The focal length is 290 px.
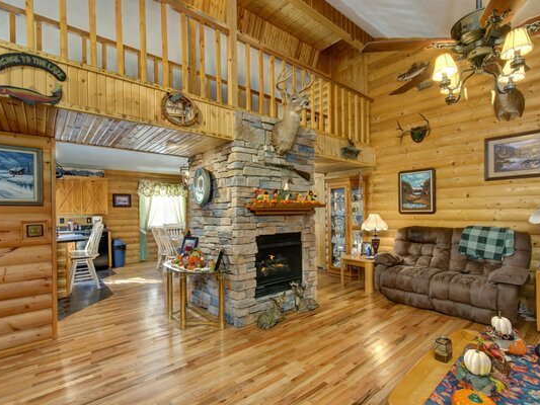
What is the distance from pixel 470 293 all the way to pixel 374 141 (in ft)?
10.00

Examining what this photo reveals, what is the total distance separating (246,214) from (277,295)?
1.13 meters

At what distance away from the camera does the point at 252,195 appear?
10.9 feet

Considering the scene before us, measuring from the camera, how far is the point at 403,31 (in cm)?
386

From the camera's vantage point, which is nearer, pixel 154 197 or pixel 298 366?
pixel 298 366

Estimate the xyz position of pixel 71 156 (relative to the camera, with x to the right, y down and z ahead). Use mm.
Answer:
(-4130, -961, 6082)

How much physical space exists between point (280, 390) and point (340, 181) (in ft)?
13.5

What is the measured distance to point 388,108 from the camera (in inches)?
200

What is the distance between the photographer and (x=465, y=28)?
1854mm

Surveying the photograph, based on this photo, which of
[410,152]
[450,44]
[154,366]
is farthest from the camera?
[410,152]

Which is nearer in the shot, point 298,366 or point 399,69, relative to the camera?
point 298,366

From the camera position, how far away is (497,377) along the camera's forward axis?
1543 mm

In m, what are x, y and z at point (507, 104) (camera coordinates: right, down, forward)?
(2.02, -0.83, 2.37)

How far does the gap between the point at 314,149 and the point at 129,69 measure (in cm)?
378

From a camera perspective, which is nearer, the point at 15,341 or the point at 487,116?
the point at 15,341

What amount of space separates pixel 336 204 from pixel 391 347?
3339 mm

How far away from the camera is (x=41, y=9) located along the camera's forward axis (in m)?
3.78

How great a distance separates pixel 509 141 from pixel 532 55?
108 cm

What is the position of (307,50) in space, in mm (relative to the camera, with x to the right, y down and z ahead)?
(786, -3170, 5912)

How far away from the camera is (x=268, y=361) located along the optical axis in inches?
97.2

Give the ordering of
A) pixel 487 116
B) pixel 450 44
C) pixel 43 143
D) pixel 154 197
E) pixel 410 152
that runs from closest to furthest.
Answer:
pixel 450 44, pixel 43 143, pixel 487 116, pixel 410 152, pixel 154 197

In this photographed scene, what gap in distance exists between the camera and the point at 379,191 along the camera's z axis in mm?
5212

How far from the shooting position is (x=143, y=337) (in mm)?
3009
